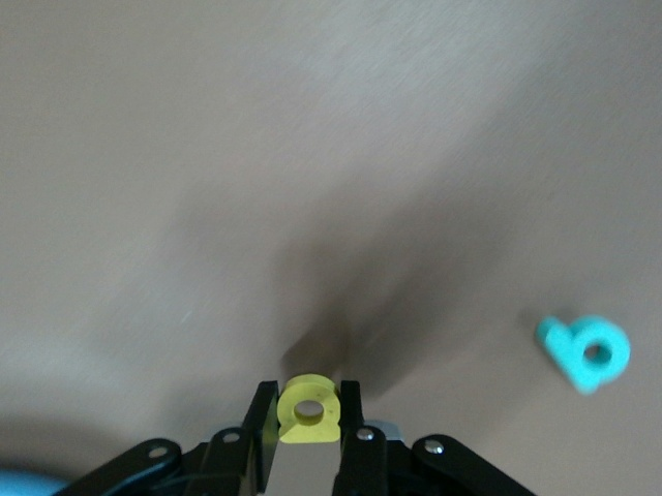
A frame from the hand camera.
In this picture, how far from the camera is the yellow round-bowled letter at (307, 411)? 160 mm
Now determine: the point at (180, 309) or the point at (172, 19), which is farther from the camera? the point at (180, 309)
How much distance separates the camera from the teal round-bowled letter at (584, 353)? 156 mm
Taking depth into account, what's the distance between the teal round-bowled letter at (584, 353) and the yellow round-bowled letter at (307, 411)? 112 mm
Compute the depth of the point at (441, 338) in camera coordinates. 158 mm
